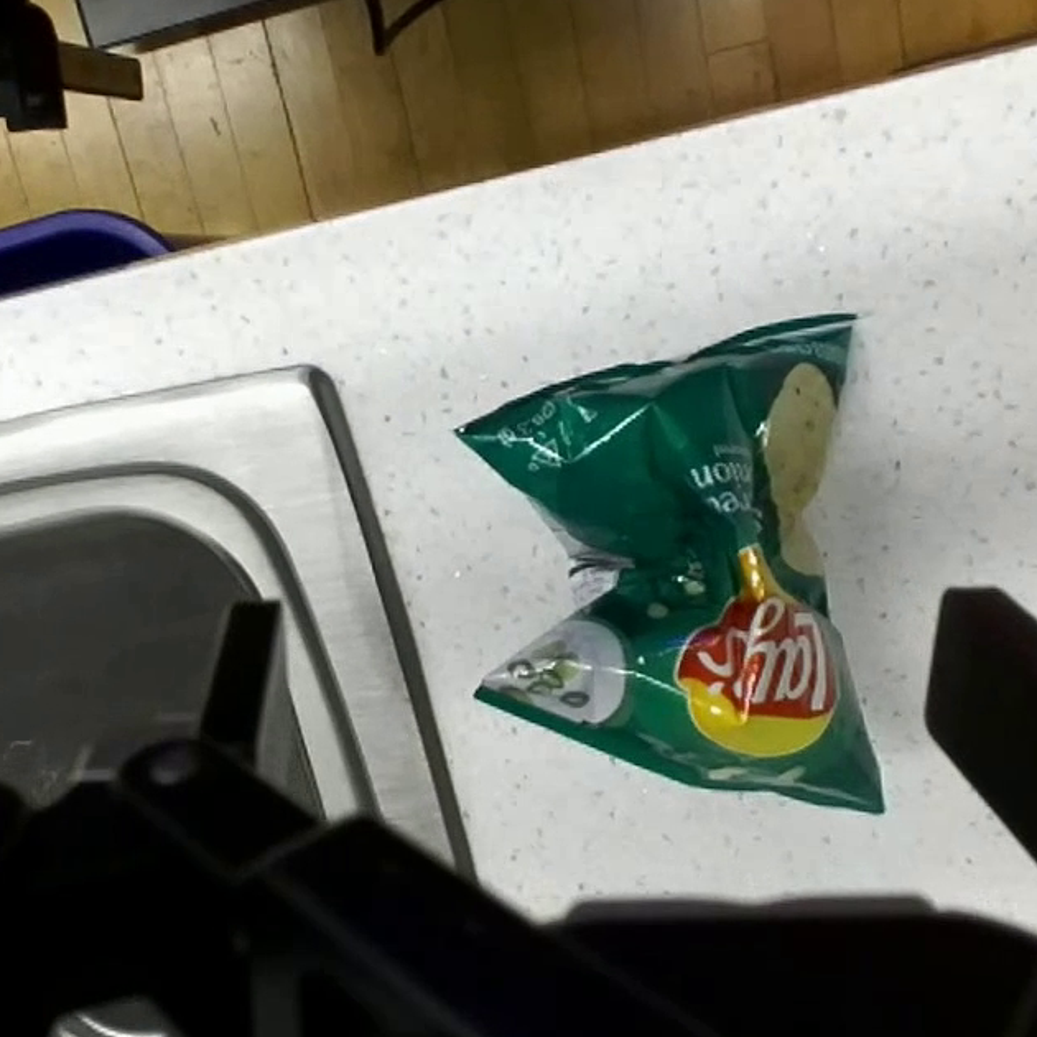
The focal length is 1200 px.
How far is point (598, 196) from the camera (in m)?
0.367
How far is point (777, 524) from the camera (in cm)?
32.7
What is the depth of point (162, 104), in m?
1.214
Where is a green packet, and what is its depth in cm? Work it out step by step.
Location: (660, 453)
Edge pixels: (655, 363), (680, 779)
Apparent span = √((680 − 655)² + (779 − 363)²) = 417 px
True span ≈ 11.2 cm
Depth = focal length × true span ÷ apparent span = 1200 × 11.2 ÷ 417 = 32.2 cm
